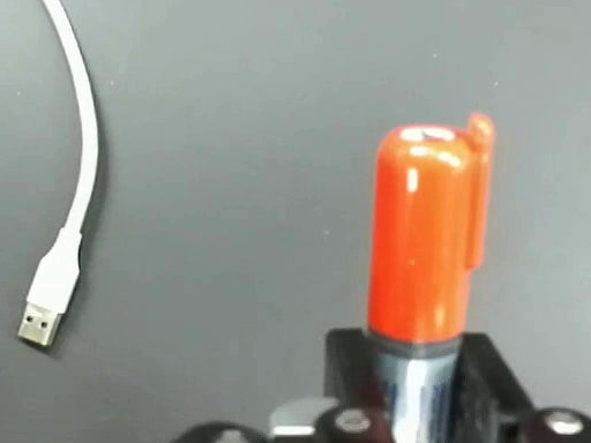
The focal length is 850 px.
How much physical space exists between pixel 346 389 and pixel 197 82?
0.634 ft

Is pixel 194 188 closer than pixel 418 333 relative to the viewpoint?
No

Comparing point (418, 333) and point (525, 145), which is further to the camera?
point (525, 145)

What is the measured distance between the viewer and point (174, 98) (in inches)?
12.24

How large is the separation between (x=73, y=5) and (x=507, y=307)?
192 millimetres

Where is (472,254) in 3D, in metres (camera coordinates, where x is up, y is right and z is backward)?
(-0.006, 0.032, -0.155)

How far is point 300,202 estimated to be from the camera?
30.7 centimetres

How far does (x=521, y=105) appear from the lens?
323mm

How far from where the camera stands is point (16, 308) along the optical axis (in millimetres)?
289

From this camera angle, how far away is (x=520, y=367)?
0.988ft

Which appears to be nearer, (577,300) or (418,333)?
(418,333)

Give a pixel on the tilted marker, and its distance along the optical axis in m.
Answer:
(425,235), 0.147 m

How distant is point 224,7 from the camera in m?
0.320

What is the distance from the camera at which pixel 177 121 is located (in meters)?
0.309

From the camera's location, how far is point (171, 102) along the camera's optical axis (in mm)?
310

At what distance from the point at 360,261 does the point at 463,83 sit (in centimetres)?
7.8

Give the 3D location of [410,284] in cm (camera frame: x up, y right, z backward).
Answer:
(-1.1, 2.0, -15.1)
